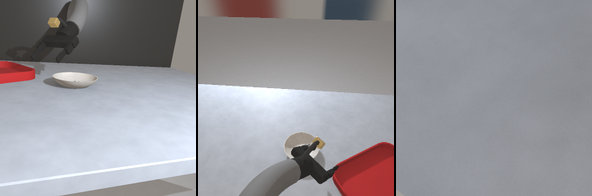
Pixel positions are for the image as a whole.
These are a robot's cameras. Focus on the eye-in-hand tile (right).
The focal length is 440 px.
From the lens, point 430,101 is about 9.4in away.
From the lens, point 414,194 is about 8.1in away.
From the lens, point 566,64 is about 9.5in away.
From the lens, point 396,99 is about 9.6in away.
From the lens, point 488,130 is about 8.7in away.
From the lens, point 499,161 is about 8.2in away.
